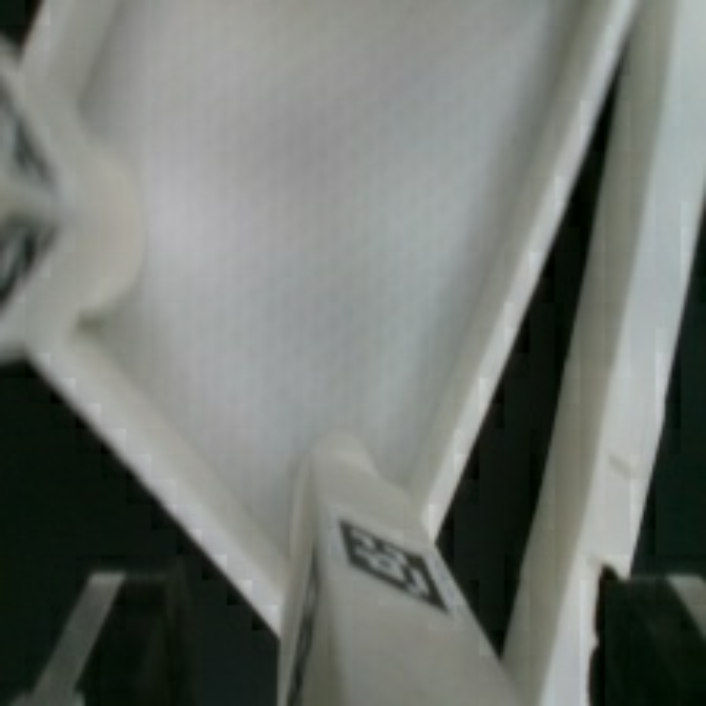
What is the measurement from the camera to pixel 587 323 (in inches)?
7.39

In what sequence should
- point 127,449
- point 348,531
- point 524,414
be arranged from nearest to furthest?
point 348,531 < point 127,449 < point 524,414

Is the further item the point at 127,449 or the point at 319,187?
the point at 319,187

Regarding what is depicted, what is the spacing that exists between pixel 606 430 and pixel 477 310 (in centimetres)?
5.0

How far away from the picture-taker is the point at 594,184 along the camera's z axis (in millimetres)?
196

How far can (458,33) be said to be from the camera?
0.617 feet

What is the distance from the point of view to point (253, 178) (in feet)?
0.593

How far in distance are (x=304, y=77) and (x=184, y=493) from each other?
0.092m

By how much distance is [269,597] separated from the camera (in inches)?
6.36

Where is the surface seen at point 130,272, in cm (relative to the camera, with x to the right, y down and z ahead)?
(-7.7, -1.4, 17.0)

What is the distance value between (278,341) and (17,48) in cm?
10.6

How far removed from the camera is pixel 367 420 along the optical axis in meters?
0.188

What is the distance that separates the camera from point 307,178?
0.600ft

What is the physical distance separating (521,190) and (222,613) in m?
0.145

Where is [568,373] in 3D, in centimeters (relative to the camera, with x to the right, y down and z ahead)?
(8.2, 0.6, 19.4)

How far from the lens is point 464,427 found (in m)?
0.174

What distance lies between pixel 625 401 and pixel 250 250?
0.134 m

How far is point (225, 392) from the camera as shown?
182 millimetres

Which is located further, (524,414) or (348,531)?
(524,414)

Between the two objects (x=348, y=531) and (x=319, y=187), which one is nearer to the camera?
(x=348, y=531)

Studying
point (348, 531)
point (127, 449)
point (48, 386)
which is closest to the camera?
point (348, 531)

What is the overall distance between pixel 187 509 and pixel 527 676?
4.89 inches

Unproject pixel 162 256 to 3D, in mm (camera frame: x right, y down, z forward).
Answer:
(-70, -18, 178)
